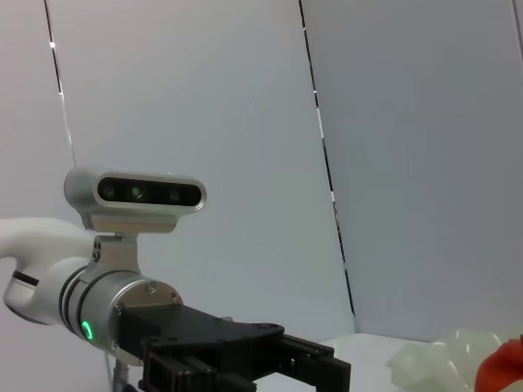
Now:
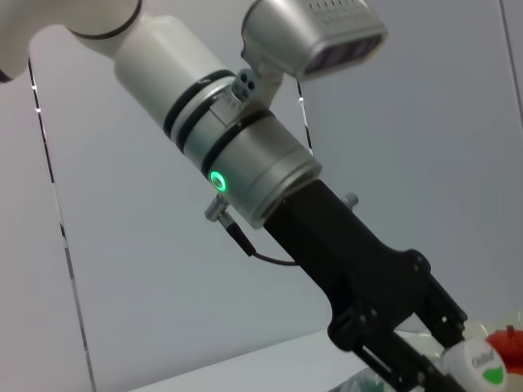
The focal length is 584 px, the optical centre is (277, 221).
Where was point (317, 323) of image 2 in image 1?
[330, 331]
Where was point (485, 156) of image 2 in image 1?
[499, 170]
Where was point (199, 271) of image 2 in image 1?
[217, 278]
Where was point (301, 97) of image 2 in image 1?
[318, 107]
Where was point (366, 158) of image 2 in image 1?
[381, 170]
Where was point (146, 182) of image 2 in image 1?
hidden
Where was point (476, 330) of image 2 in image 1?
[489, 340]
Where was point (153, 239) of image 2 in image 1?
[172, 246]
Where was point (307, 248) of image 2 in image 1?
moved
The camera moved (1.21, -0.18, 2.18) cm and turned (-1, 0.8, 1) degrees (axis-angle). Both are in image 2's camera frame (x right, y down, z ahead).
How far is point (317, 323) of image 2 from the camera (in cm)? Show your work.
Same point in image 1: (330, 331)
Lens distortion: small
Corrected for the turn = (330, 331) rotated by (1, -0.8, -1) degrees = (323, 319)
Disparity in x = 323 − 317 = 6 px, too small to triangulate
Estimated depth ≈ 96.1 cm
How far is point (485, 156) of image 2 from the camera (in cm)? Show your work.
Same point in image 1: (499, 170)
Lens distortion: small
Corrected for the turn = (499, 170) rotated by (1, -0.8, -1) degrees = (489, 156)
Disparity in x = 489 − 485 = 4 px, too small to triangulate
Estimated depth ≈ 67.6 cm
